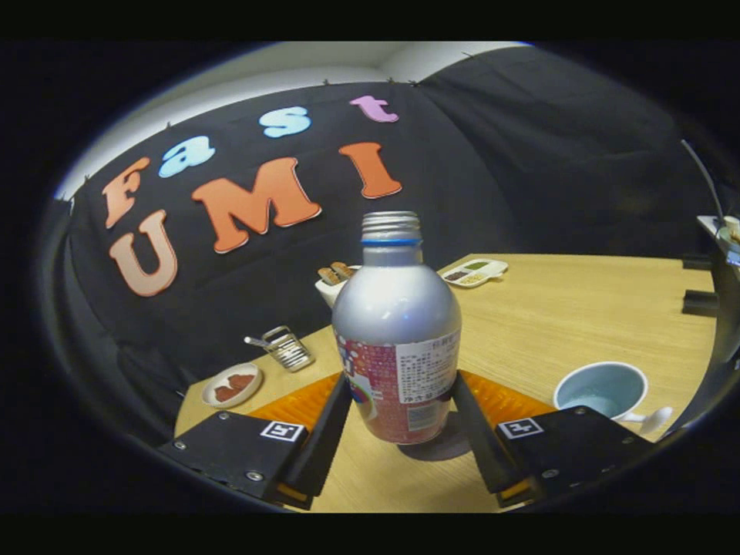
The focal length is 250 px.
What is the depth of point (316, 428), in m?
0.081
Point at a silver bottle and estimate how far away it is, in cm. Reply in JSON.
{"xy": [395, 309], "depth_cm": 9.8}
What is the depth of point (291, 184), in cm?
56.1
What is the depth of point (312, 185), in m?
0.586
